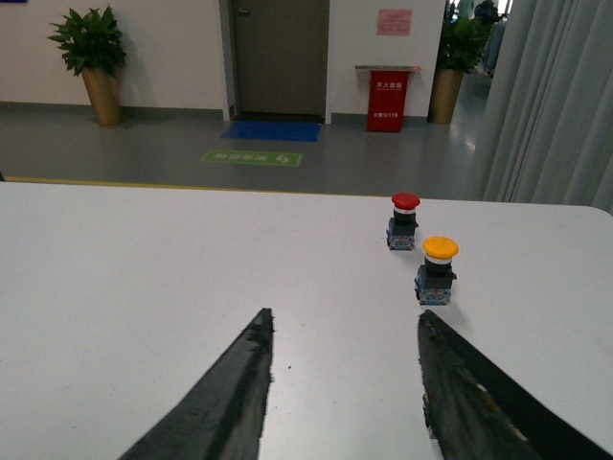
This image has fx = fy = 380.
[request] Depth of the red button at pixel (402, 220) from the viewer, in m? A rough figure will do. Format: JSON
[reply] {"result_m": 0.51}
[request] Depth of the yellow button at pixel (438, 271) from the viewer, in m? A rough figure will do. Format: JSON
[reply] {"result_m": 0.41}
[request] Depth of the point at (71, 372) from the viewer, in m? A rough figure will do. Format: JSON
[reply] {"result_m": 0.35}
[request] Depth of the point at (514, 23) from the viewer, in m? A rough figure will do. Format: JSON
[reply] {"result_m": 1.28}
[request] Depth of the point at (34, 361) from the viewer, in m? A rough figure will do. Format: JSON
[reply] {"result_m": 0.36}
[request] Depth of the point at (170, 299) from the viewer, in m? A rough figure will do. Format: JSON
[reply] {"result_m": 0.44}
